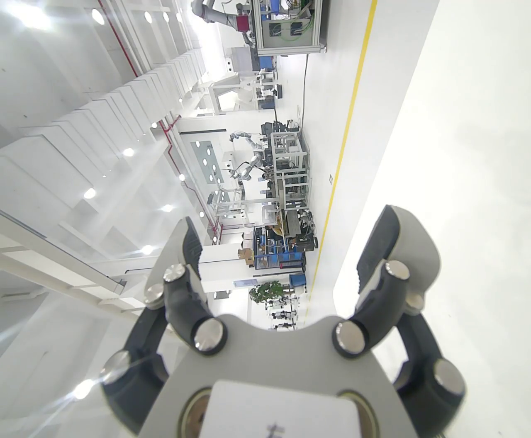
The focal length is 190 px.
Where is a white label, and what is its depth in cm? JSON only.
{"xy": [240, 410], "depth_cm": 4.4}
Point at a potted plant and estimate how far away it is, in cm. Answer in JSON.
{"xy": [271, 289], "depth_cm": 557.0}
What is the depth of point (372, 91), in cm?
156.0
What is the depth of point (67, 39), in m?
3.396
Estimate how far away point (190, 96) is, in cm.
621.7
